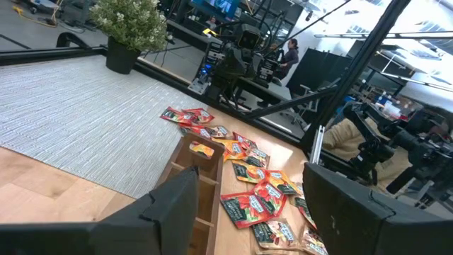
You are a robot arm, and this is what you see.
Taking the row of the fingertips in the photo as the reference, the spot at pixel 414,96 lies above it.
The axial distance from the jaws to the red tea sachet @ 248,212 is 19.5 centimetres.
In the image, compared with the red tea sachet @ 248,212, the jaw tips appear higher.
